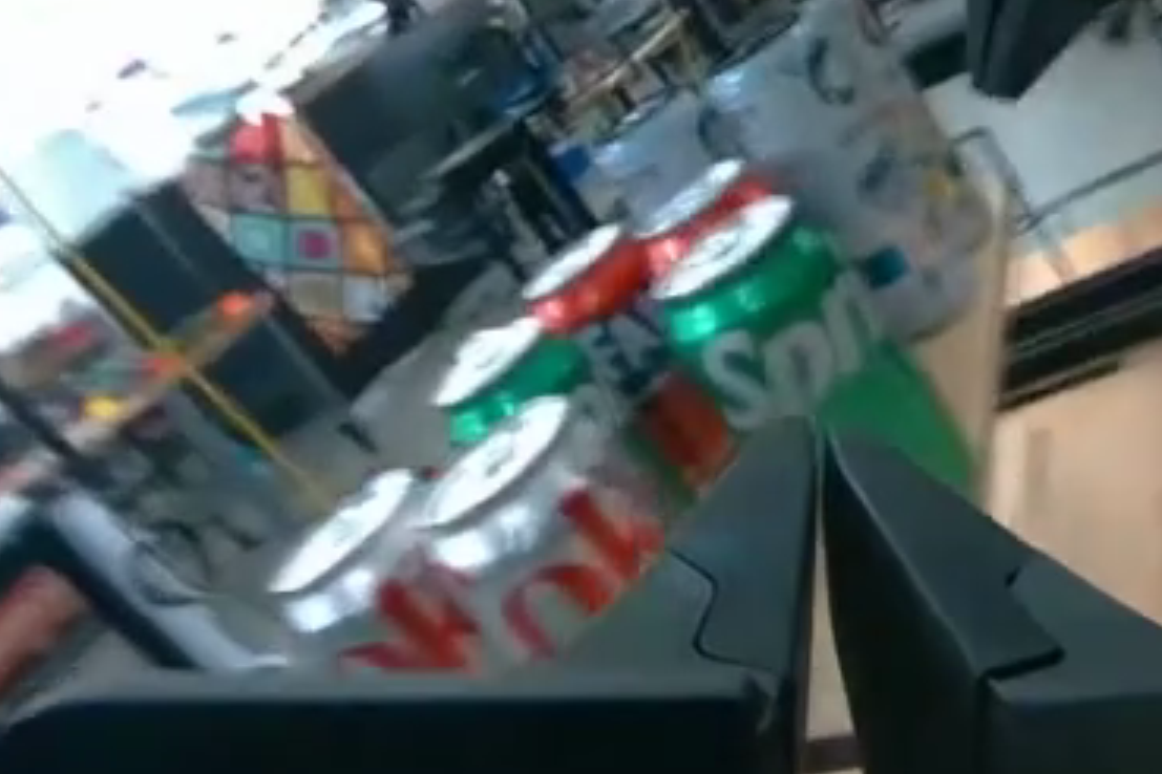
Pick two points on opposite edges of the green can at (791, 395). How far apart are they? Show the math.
True span ≈ 5.6 cm
Edge pixels: (743, 432), (881, 327)
Span in pixels = sqrt((881 - 743)^2 + (432 - 327)^2) = 173 px
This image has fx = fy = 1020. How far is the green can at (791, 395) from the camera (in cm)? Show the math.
Distance = focal length * true span / span in pixels = 1020 * 5.6 / 173 = 33.0 cm
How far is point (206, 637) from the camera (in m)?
3.090
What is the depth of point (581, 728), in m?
0.034
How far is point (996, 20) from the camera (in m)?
0.275
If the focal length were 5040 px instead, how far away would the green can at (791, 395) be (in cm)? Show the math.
Distance = focal length * true span / span in pixels = 5040 * 5.6 / 173 = 163.1 cm
